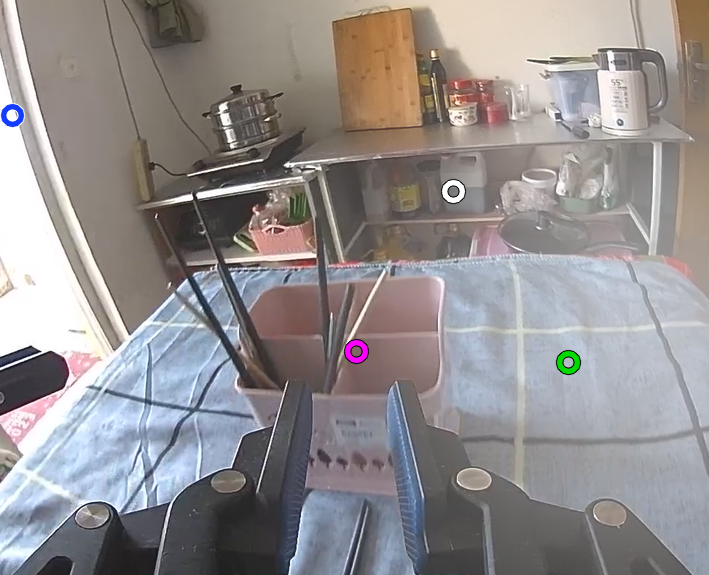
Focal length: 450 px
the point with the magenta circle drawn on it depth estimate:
0.32 m
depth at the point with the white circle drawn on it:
1.55 m
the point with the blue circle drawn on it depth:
1.08 m
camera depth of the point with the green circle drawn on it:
0.40 m
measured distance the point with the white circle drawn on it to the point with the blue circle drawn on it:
1.57 m
